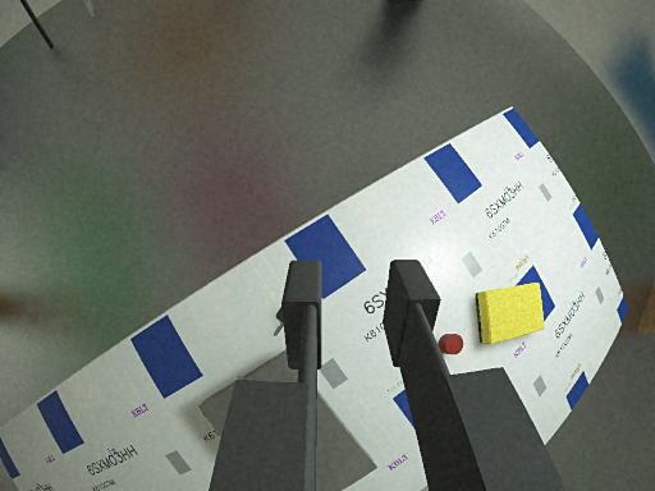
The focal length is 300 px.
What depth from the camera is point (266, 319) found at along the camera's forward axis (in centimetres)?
35.0

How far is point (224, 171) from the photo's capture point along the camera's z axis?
1.311m

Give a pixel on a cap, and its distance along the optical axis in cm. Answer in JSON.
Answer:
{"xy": [450, 344], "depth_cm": 34.6}

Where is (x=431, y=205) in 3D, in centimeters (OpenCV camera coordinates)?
(15.1, -5.8, 41.4)

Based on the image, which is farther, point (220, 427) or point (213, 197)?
point (213, 197)

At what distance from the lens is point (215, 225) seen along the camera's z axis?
124.6 cm

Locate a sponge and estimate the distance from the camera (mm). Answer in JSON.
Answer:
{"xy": [509, 312], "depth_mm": 359}

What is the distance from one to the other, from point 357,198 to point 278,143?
1.102 m

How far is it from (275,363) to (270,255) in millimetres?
134

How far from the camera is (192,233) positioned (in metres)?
1.225

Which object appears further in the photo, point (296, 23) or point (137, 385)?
point (296, 23)

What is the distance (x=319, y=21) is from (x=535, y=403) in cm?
226.9

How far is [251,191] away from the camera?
1303 millimetres

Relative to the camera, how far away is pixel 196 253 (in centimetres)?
120.6

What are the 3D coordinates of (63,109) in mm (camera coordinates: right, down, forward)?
(-1768, -912, 1300)

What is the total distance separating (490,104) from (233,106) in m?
1.627

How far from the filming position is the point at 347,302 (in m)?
0.366

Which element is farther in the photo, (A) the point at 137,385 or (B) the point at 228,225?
(B) the point at 228,225

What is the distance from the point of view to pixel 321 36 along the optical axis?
1.622 metres
